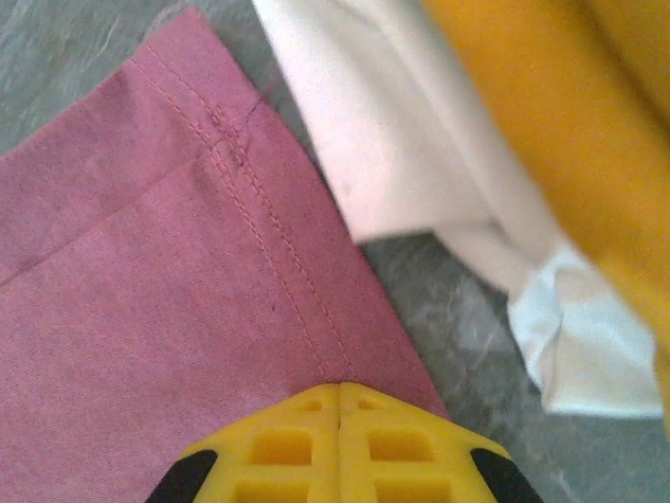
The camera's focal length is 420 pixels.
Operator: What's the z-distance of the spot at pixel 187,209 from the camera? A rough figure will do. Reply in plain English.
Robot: That's 98 mm.
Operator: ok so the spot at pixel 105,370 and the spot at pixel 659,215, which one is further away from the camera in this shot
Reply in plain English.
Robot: The spot at pixel 105,370 is farther.
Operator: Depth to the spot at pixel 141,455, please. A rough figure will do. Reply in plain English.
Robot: Somewhere near 101 mm.
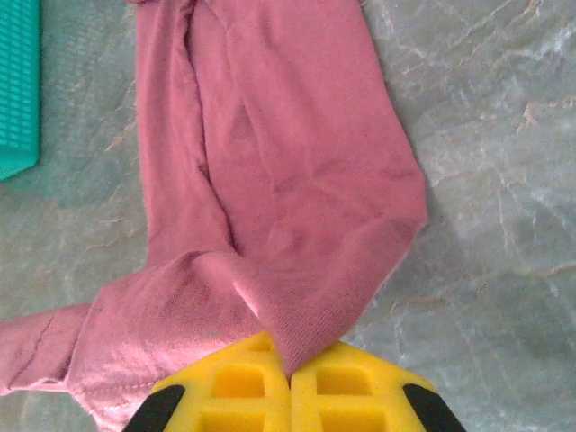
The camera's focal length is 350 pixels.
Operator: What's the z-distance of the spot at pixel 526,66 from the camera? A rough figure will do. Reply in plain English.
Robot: That's 158 mm.
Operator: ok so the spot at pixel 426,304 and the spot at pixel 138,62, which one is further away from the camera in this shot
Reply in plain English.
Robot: The spot at pixel 138,62 is farther.
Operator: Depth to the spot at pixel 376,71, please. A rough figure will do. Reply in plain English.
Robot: Somewhere near 197 mm.
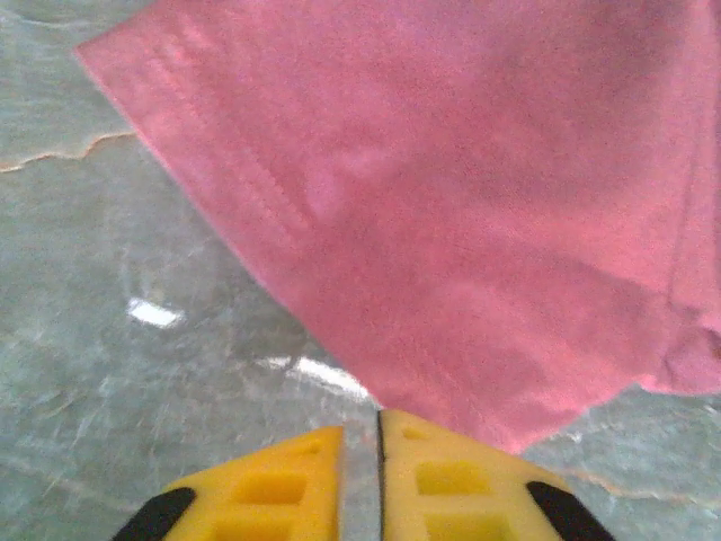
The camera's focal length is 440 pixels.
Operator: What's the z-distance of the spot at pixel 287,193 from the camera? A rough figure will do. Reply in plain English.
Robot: That's 123 mm.
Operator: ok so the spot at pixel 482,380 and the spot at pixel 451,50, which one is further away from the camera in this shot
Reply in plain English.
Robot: The spot at pixel 482,380 is farther.
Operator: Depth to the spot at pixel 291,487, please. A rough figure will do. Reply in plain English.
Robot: Somewhere near 67 mm.
